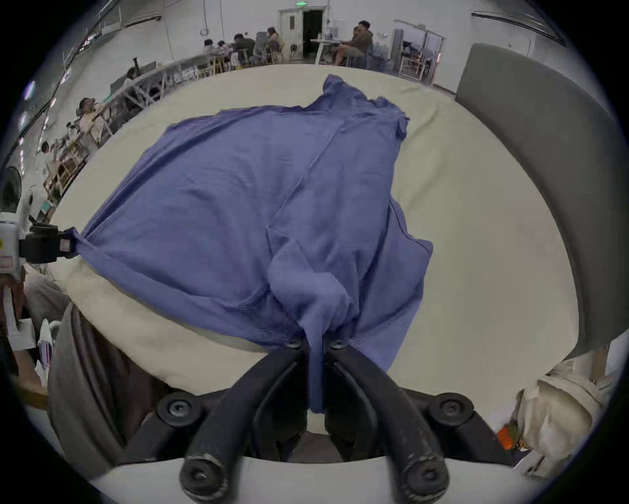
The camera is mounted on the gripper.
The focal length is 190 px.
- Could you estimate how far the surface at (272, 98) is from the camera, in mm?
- It's roughly 381 mm from the lens.
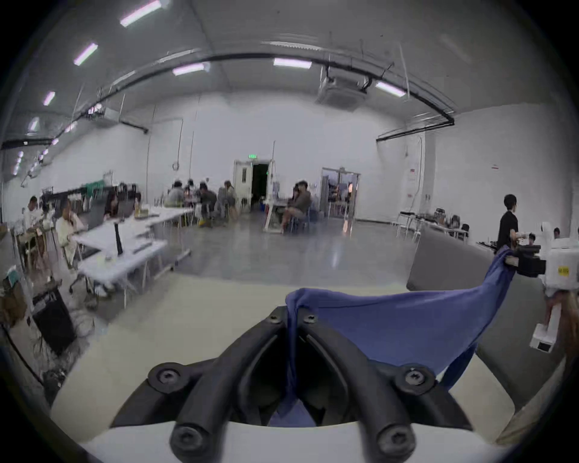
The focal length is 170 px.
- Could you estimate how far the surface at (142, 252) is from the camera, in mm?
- It's roughly 859 mm from the lens.
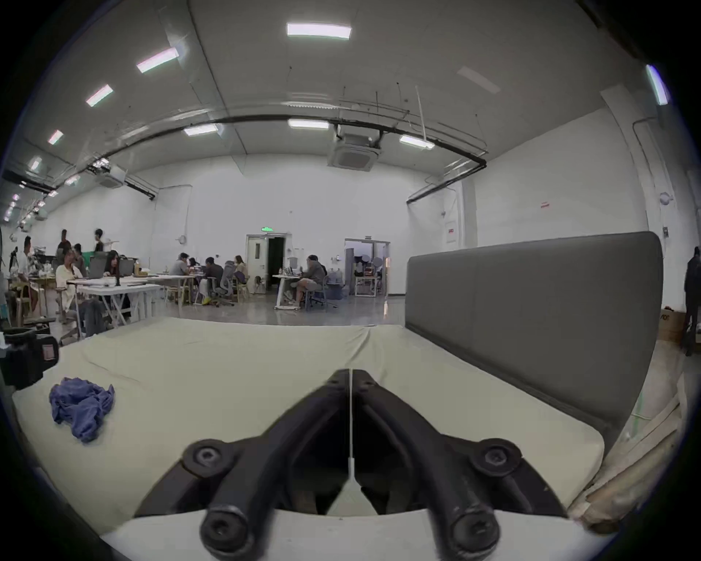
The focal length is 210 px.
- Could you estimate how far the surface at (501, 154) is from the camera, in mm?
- It's roughly 5175 mm from the lens.
